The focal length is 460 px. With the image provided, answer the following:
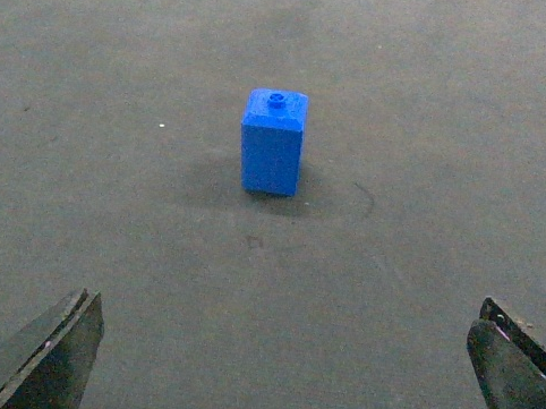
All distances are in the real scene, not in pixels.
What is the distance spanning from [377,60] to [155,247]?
35.9cm

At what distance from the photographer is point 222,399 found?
10.41 inches

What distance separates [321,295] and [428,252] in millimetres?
90

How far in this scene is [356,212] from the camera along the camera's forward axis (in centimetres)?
36.6

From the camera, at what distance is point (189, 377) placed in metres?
0.27

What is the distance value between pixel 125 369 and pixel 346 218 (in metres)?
0.19

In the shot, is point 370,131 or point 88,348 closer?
point 88,348

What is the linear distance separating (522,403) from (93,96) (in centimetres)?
47.1

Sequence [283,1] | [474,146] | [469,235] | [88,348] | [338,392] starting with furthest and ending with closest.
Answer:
1. [283,1]
2. [474,146]
3. [469,235]
4. [338,392]
5. [88,348]

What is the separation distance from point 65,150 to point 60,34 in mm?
248

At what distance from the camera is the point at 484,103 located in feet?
1.59

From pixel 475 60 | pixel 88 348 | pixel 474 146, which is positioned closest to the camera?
pixel 88 348

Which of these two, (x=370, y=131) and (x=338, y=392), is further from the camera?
(x=370, y=131)

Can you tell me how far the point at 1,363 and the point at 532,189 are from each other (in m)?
0.41

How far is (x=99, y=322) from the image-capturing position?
10.1 cm

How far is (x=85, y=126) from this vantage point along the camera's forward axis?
1.416 ft

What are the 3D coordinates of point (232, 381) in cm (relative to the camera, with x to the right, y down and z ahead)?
(-2.4, 10.4, 27.1)

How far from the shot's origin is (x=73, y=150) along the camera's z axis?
0.41 metres

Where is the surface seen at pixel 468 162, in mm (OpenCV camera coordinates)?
(174, -38, 416)

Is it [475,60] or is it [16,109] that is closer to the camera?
[16,109]

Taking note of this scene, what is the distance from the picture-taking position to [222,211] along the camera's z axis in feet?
1.18

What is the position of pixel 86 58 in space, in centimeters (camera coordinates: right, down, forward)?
(-22.1, -17.4, 52.5)

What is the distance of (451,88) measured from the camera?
0.50 meters
